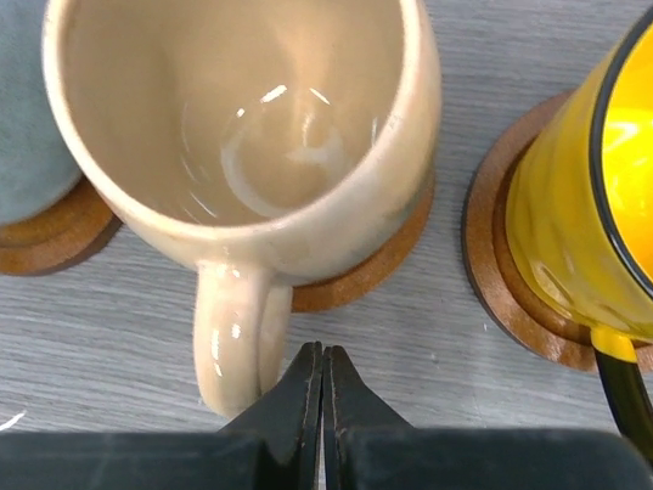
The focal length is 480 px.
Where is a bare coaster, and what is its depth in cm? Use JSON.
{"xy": [339, 291], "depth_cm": 18.7}
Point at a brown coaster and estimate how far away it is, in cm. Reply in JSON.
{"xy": [518, 310], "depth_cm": 18.0}
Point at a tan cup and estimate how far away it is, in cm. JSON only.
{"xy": [255, 134], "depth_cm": 18.1}
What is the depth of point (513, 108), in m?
0.193
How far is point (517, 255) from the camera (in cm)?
16.9
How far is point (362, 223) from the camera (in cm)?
11.4
